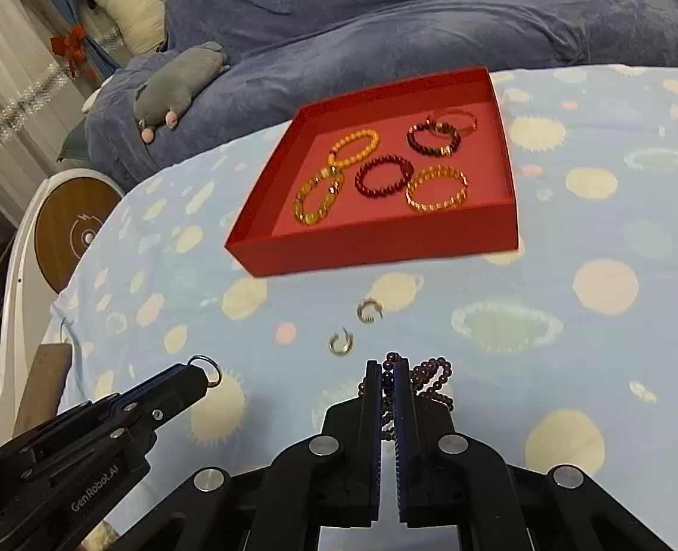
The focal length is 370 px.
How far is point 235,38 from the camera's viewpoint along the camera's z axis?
1.279m

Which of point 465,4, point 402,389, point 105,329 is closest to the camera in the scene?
point 402,389

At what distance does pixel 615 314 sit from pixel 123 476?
0.272 meters

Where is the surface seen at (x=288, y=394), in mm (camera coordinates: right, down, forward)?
(-39, 86, 259)

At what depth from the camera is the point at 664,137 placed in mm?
243

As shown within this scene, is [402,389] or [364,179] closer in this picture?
[402,389]

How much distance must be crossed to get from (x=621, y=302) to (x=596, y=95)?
11.47 inches

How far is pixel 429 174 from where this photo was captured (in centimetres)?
33.3

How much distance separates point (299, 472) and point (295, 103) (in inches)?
39.22

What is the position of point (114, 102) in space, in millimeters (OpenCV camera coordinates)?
(-881, -650, 1109)

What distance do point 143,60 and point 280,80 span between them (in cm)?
91.1

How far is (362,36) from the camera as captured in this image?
2.838ft

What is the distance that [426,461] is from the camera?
0.074 m

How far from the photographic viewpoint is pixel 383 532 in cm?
17.3

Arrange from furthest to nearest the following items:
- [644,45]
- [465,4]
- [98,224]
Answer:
1. [98,224]
2. [465,4]
3. [644,45]

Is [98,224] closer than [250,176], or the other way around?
[250,176]

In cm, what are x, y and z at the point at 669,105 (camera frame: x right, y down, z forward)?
(37.2, -20.5, 26.2)

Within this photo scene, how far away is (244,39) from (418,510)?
163.5cm

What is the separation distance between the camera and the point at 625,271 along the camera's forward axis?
0.198m

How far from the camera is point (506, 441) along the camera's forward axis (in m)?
0.177

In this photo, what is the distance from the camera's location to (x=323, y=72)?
867mm

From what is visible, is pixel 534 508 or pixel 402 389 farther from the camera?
pixel 402 389

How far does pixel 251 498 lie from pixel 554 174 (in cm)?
32.3
